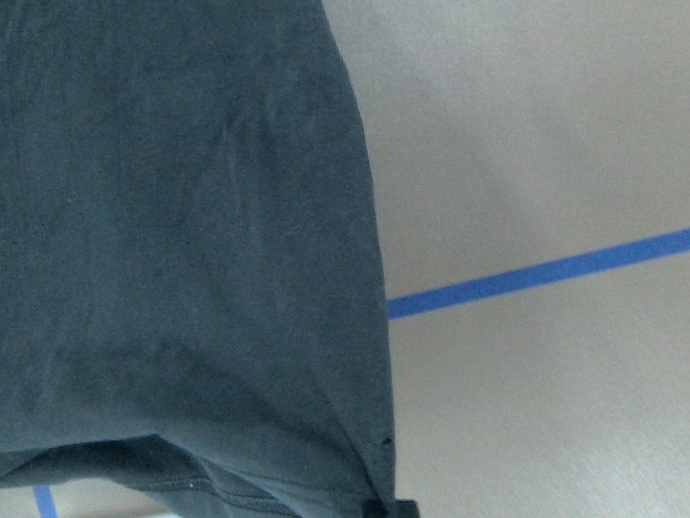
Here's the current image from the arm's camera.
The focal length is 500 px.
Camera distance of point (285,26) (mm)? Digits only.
234
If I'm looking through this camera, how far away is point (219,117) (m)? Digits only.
0.236
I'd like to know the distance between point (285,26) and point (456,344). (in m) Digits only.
0.170
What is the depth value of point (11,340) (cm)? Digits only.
24.6
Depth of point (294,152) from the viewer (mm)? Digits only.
221
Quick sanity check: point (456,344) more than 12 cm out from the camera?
Yes
